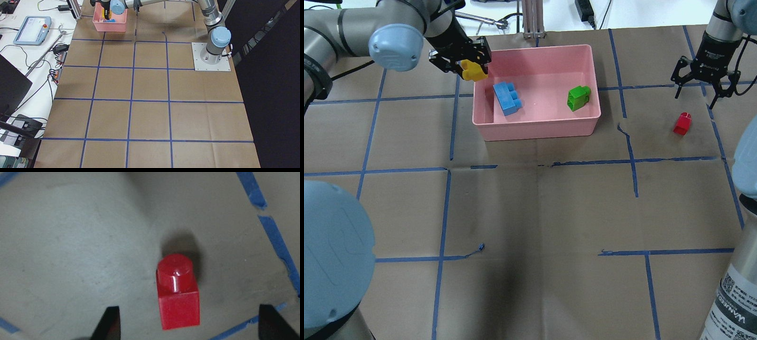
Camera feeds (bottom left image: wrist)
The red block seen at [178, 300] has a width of 3.0 cm.
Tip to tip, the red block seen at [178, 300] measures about 6.0 cm.
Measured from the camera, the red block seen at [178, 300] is 18.5 cm away.
